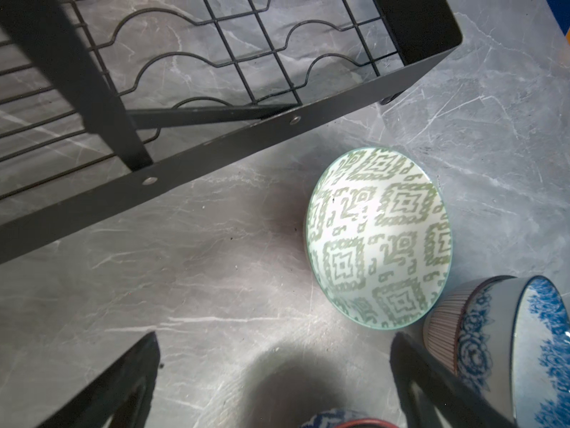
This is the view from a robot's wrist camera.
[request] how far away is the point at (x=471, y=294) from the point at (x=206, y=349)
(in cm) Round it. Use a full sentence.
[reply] The actual distance between the point at (x=206, y=349) and the point at (x=471, y=294) is close to 20 centimetres.
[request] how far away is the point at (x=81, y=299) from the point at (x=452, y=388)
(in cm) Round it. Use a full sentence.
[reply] The actual distance between the point at (x=452, y=388) and the point at (x=81, y=299) is close to 21 centimetres.
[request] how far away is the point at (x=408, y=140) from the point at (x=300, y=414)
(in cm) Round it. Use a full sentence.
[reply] The actual distance between the point at (x=300, y=414) and the point at (x=408, y=140) is close to 26 centimetres.
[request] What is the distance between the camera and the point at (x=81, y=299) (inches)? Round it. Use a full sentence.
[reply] In this image, the depth of the point at (x=81, y=299) is roughly 6 inches.
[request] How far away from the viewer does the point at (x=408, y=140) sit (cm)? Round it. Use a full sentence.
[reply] The distance from the camera to the point at (x=408, y=140) is 26 centimetres.
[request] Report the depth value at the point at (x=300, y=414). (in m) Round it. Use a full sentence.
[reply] In this image, the depth of the point at (x=300, y=414) is roughly 0.20 metres.
